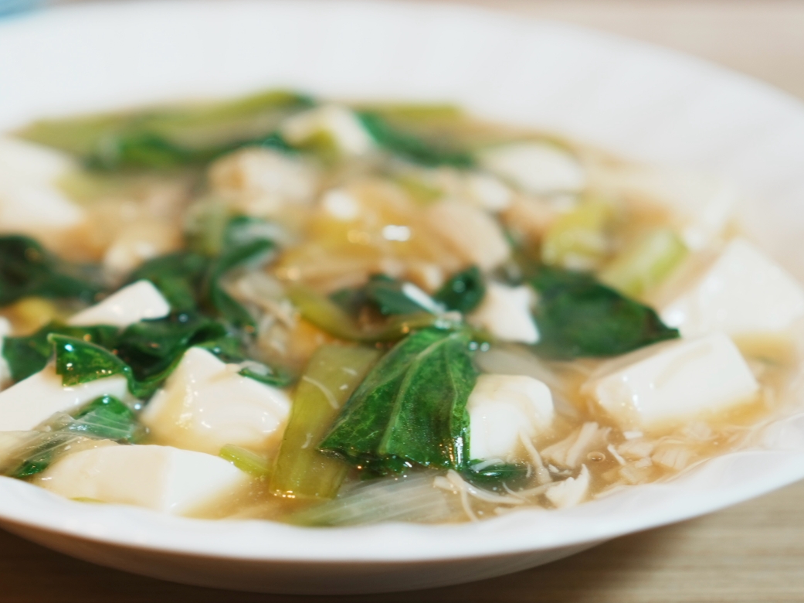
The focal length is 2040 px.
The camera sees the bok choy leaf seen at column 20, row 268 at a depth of 37.9 centimetres.
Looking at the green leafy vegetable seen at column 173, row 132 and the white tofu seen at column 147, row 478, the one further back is the green leafy vegetable.
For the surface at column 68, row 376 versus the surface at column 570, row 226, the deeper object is the surface at column 570, row 226.
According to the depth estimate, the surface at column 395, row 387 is 33.0 centimetres from the camera.
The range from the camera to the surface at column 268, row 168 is 40.9 centimetres.
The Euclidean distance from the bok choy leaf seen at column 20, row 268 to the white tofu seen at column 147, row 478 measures 8.1 centimetres.
